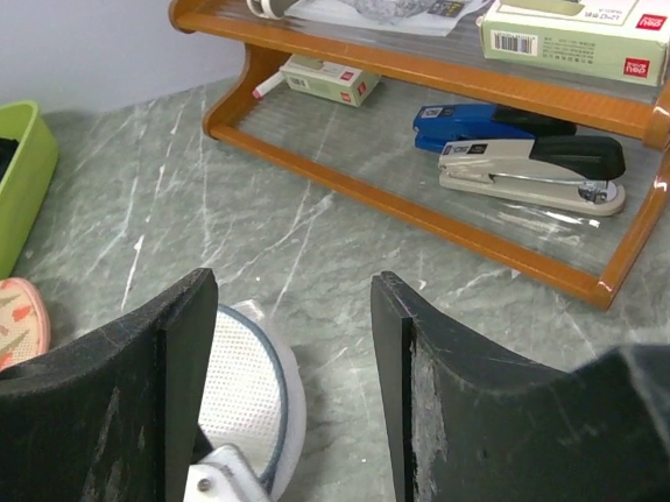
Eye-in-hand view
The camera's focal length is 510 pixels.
How much space is there between your fingertips and the wooden rack seen at (657, 117)?
A. 23.9 centimetres B. 15.3 centimetres
A
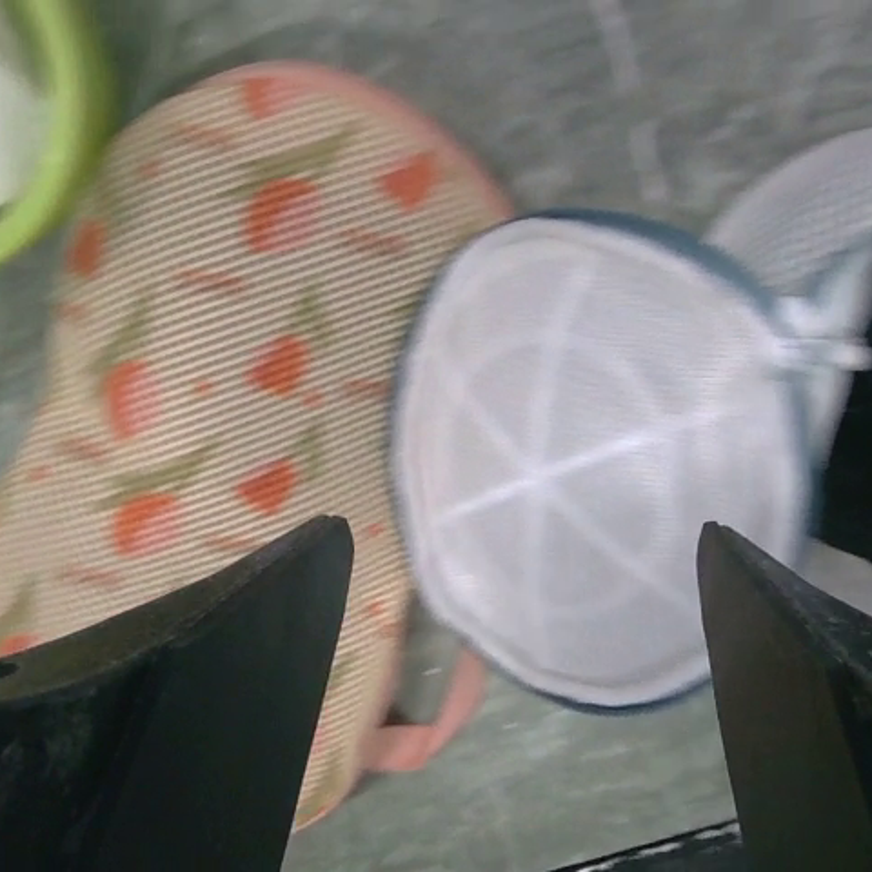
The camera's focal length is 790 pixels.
How much space is there between your fingertips and the laundry bag seen at (634, 355)?
A. 18.5 centimetres B. 8.7 centimetres
B
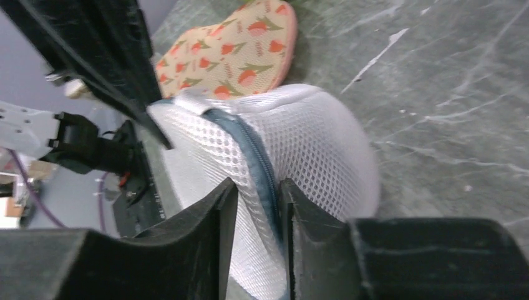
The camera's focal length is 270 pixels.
How much space is there between your fingertips and the bag seen at (261, 139)?
A. 2.5 centimetres B. 1.4 centimetres
A
